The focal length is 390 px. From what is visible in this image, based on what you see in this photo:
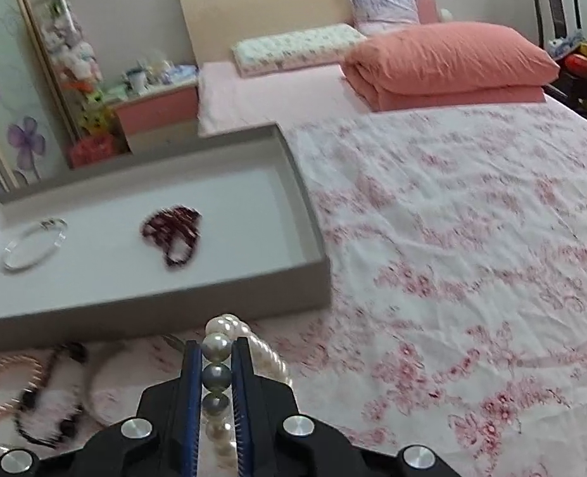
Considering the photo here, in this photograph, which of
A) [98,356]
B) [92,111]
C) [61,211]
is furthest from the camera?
[92,111]

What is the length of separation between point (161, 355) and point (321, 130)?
0.299 metres

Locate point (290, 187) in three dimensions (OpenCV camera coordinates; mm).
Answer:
(-2, -41, 313)

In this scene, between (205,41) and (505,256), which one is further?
(205,41)

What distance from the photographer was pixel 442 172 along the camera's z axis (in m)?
0.323

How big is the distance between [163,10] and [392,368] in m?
2.256

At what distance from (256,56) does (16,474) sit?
1.867 metres

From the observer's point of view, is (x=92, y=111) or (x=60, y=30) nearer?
(x=60, y=30)

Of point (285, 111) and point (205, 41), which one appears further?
point (205, 41)

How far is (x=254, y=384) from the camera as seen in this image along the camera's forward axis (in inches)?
3.76

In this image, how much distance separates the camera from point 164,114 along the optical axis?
186.1cm

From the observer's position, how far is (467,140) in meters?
0.367

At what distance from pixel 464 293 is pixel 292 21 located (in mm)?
2123

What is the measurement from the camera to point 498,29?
111.0 centimetres

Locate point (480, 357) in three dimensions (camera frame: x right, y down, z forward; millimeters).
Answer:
(99, 59, 180)

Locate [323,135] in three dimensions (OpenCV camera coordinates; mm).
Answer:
(34, -109, 405)

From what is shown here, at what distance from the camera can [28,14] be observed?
1.582 meters

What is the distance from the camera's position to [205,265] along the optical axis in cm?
26.0

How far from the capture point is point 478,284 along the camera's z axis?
0.720 ft

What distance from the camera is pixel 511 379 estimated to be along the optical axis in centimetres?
16.6

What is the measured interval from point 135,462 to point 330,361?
0.137 m

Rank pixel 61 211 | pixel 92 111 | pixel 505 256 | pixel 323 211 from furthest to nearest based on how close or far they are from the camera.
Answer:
pixel 92 111 > pixel 61 211 > pixel 323 211 > pixel 505 256

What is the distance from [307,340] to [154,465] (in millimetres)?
143
